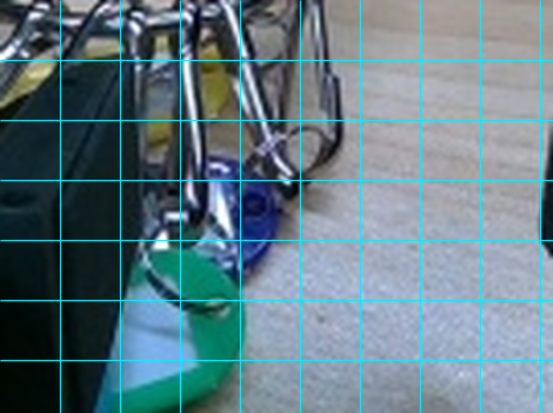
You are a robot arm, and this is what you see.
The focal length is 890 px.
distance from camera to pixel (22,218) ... 7.0 centimetres
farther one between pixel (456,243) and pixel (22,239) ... pixel (456,243)
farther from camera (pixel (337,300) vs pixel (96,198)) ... pixel (337,300)
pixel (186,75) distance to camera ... 13.3 centimetres
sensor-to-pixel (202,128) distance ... 13.3 centimetres
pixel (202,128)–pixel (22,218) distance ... 6.5 centimetres
